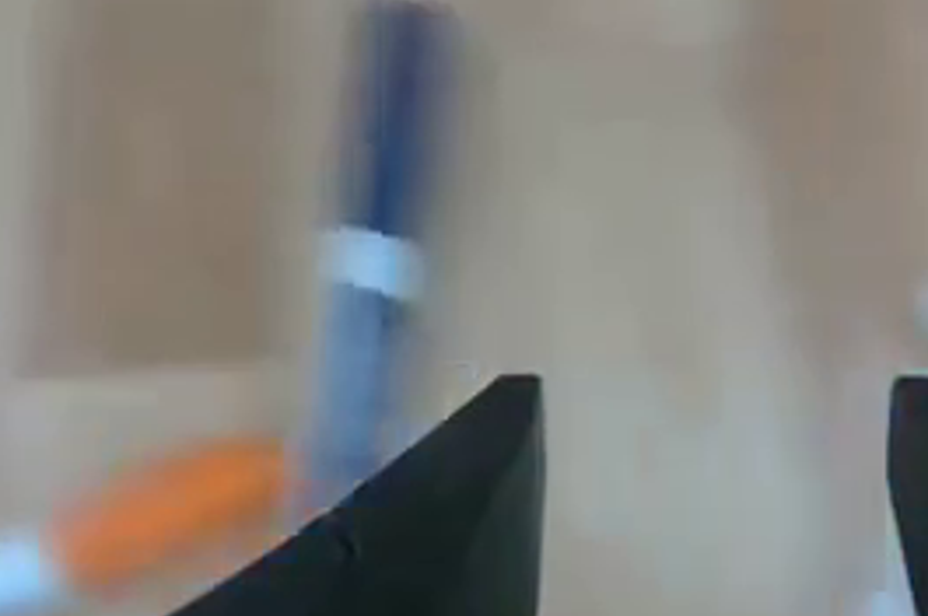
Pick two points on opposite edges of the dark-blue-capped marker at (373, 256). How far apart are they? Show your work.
Actual span ≈ 1.8 cm
Endpoints: (322, 250), (423, 262)
Span in pixels = √((423 - 322)² + (262 - 250)²) = 102 px
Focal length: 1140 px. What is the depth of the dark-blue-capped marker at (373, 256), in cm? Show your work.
Depth = focal length × actual span / span in pixels = 1140 × 1.8 / 102 = 20.1 cm
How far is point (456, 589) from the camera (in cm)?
7.1
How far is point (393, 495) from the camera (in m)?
0.079
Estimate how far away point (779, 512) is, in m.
0.193
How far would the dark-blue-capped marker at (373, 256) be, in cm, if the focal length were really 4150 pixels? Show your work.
Depth = focal length × actual span / span in pixels = 4150 × 1.8 / 102 = 73.2 cm
